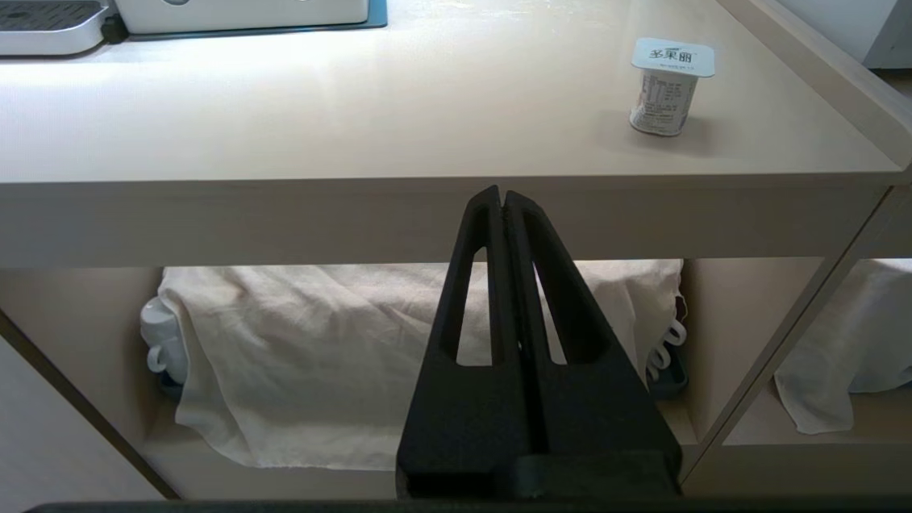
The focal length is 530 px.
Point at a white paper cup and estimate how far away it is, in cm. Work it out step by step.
Position in the image: (659, 114)
Endpoints: (653, 133), (671, 72)
Apparent size = √((671 - 653)² + (133 - 72)²) = 64 px
True size ≈ 5.2 cm
Depth = focal length · true size / apparent size = 530 · 5.2 / 64 = 43.1 cm
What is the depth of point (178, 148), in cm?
43.5
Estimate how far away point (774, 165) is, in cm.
41.2
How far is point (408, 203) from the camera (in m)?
0.420
